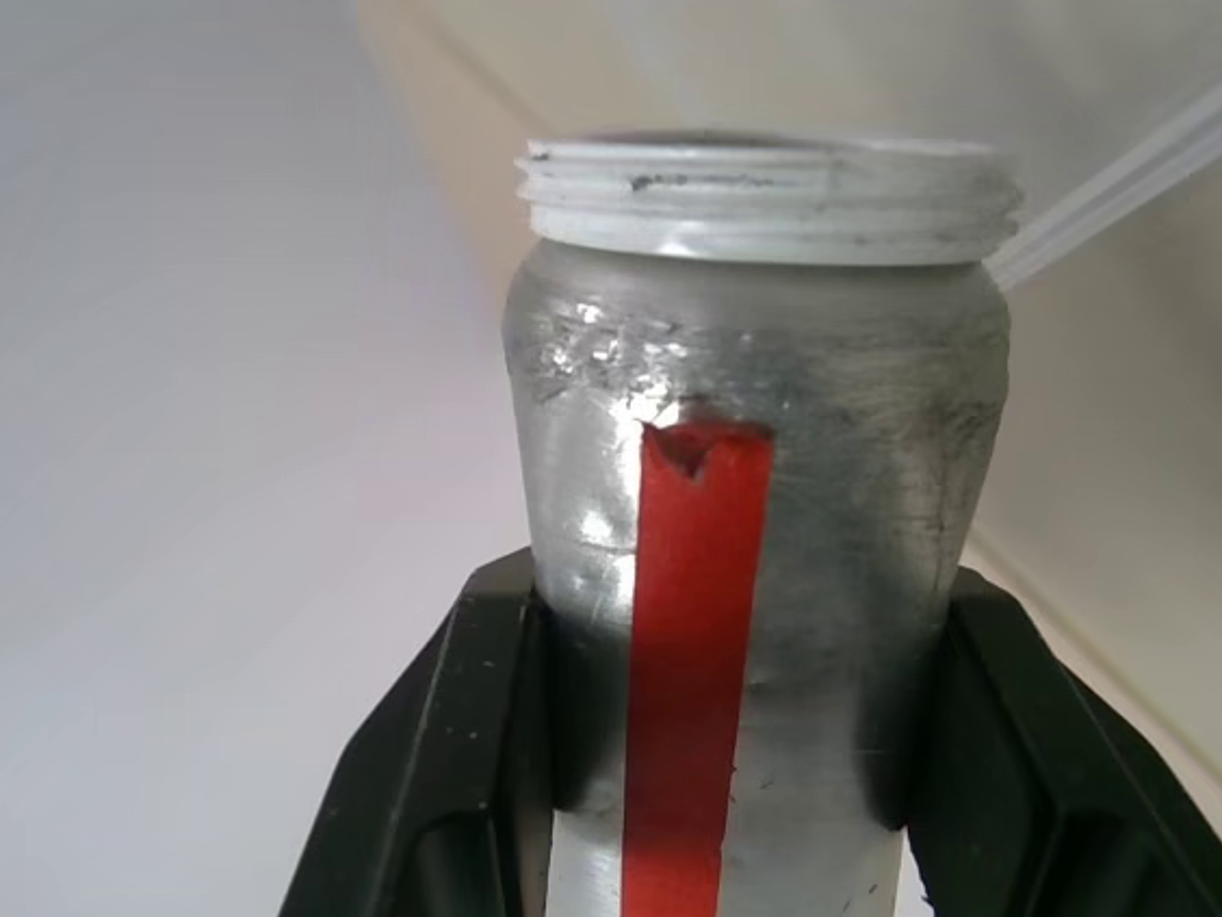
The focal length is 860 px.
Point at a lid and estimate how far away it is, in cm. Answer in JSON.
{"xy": [705, 196], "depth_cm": 5.9}
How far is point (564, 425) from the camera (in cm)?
6.7
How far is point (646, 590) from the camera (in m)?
0.068
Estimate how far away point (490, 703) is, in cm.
6.6
